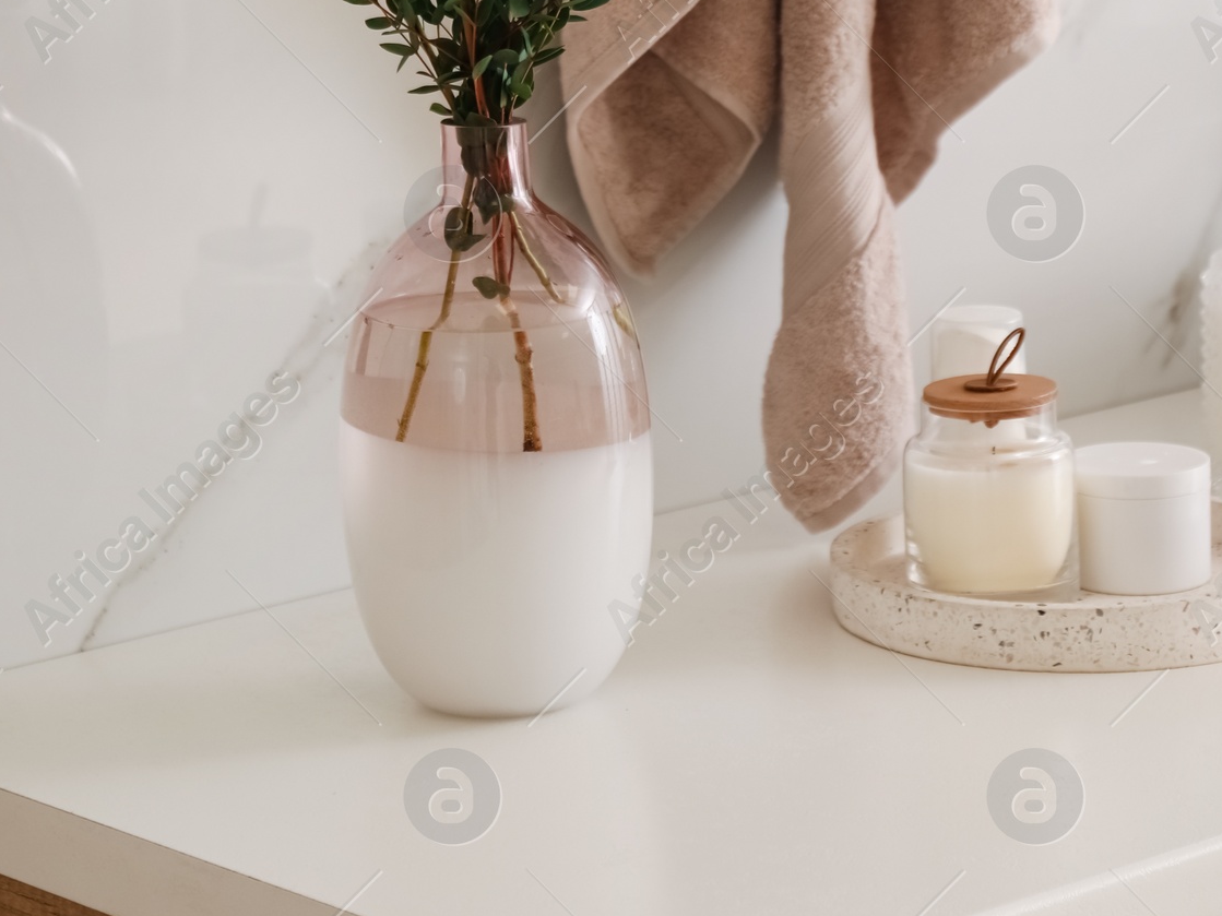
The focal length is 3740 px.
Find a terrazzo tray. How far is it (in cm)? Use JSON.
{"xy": [1093, 626], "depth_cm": 163.9}
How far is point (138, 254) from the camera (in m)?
1.682
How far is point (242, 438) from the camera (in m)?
1.721
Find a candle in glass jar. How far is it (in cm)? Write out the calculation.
Pixel: (988, 487)
Opposite edges: (985, 594), (991, 382)
Span in pixels = sqrt((991 - 985)^2 + (594 - 382)^2) = 212 px
Actual span: about 9.5 cm
Depth = focal length * actual span / span in pixels = 3740 * 9.5 / 212 = 167.6 cm
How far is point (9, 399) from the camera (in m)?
1.647
